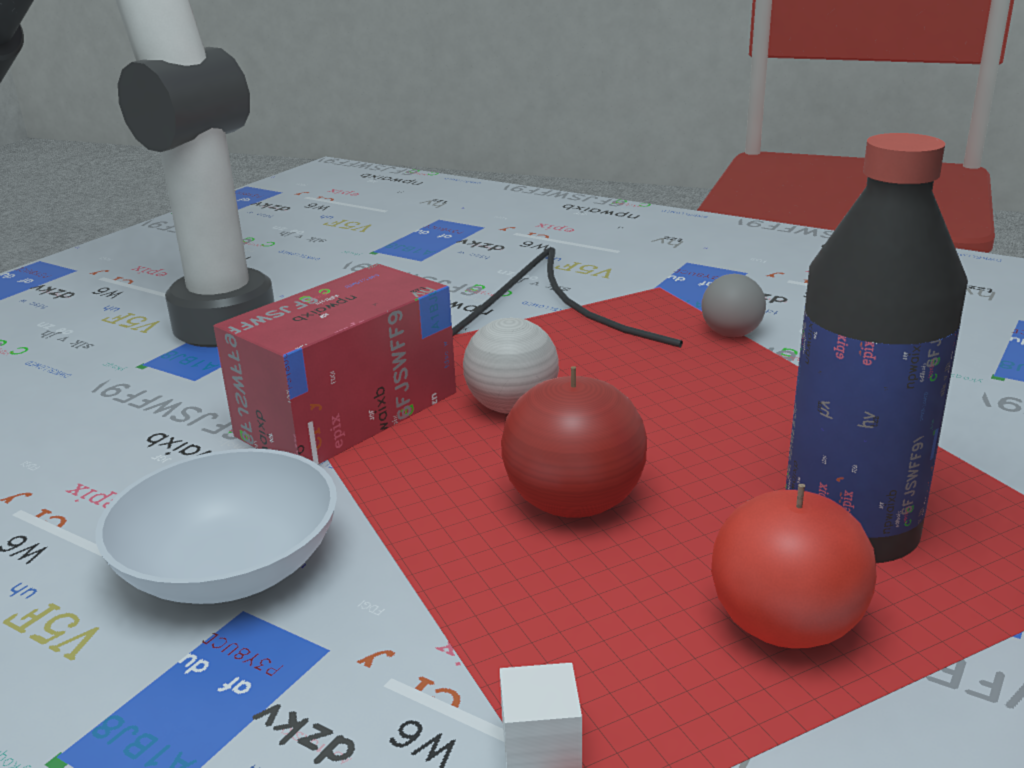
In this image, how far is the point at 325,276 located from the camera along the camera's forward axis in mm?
826

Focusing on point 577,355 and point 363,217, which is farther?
point 363,217

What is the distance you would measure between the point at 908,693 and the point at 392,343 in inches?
12.68

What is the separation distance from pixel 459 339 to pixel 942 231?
14.21 inches

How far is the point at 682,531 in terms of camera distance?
1.640 feet

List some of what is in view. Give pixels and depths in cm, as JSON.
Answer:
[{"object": "box", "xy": [337, 362], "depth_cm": 55.4}, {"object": "bowl", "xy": [217, 524], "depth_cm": 51.1}]

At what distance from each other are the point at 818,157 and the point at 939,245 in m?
1.550

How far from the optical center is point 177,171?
667 mm

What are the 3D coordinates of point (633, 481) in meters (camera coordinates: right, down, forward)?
(0.059, 0.047, 0.494)

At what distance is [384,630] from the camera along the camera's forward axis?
0.444 meters

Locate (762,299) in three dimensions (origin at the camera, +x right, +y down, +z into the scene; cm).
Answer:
(16.6, -5.6, 67.7)

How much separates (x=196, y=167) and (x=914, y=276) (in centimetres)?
45.8

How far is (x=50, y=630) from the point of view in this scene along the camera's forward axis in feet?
1.480

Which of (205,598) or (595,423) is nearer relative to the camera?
(205,598)

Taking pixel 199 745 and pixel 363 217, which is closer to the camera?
pixel 199 745

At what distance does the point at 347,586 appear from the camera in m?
0.472

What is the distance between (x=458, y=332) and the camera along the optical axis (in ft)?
2.362

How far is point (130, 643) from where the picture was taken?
0.442m
